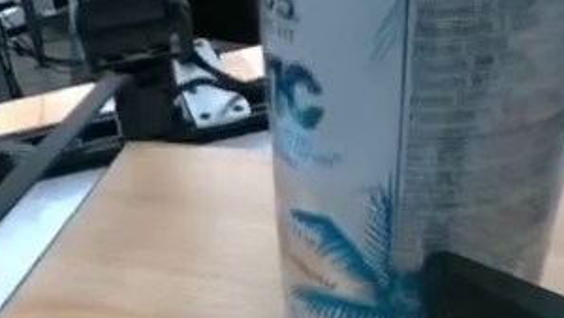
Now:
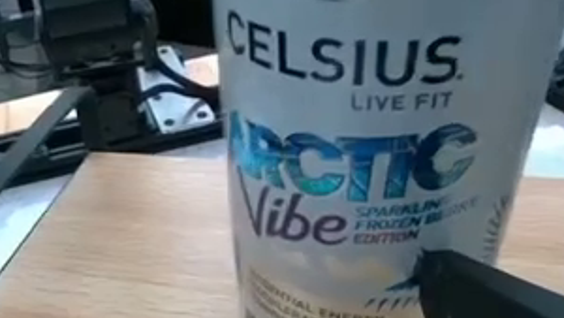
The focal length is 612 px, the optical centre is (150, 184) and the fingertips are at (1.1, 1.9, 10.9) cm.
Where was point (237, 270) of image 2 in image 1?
[280, 264]
